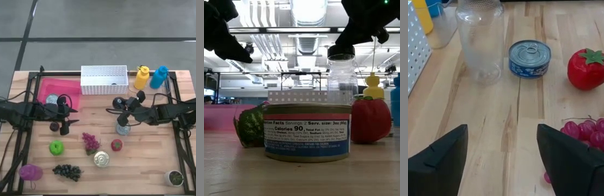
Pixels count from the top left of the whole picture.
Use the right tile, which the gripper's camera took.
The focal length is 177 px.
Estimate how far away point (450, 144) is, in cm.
7.6
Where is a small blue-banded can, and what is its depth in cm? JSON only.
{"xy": [530, 59], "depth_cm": 33.8}
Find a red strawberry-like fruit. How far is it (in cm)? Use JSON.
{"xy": [588, 69], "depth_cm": 28.2}
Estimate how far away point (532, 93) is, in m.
0.33
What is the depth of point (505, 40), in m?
0.44
